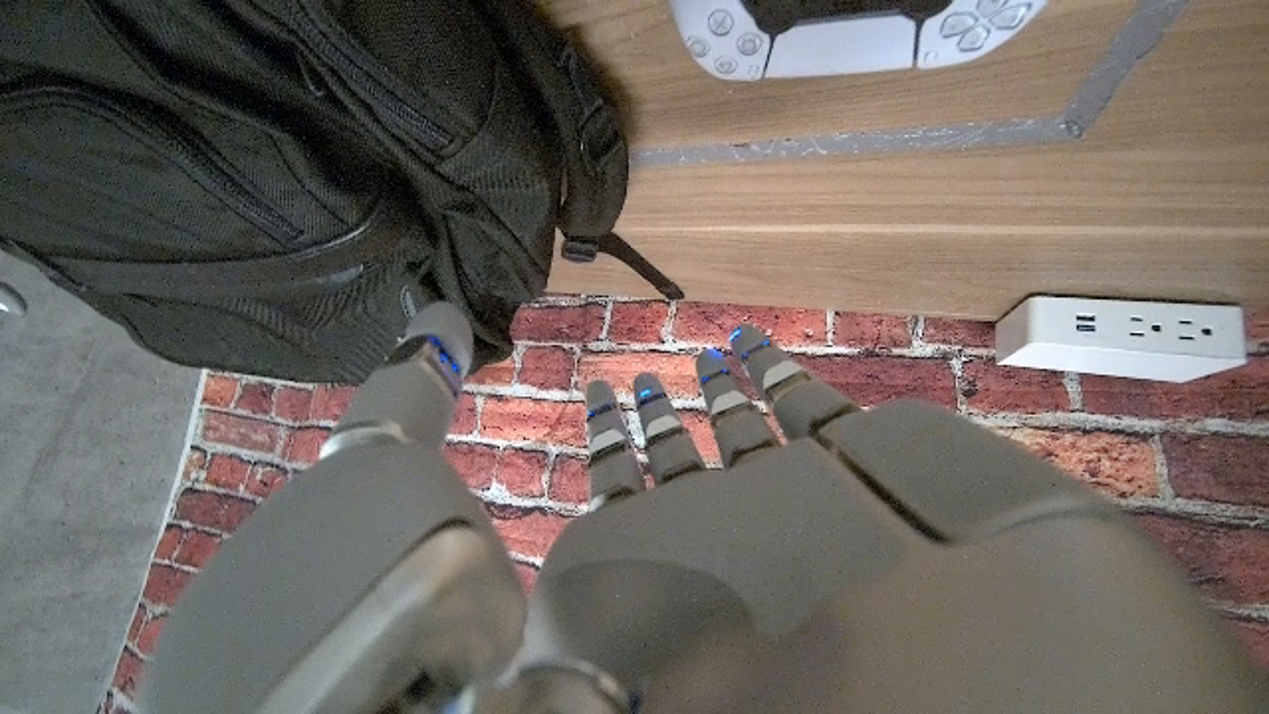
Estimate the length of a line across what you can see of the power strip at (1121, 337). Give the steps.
Actual size ≈ 7.1 cm
Edges: (1119, 375), (1123, 300)
Apparent size = sqrt((1123 - 1119)^2 + (375 - 300)^2) = 75 px
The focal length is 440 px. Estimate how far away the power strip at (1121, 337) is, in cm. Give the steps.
Depth = focal length * actual size / apparent size = 440 * 7.1 / 75 = 41.7 cm
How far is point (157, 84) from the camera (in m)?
0.158
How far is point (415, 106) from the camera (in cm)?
18.7
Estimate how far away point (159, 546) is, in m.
0.864
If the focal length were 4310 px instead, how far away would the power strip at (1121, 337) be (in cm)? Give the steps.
Depth = focal length * actual size / apparent size = 4310 * 7.1 / 75 = 408.0 cm
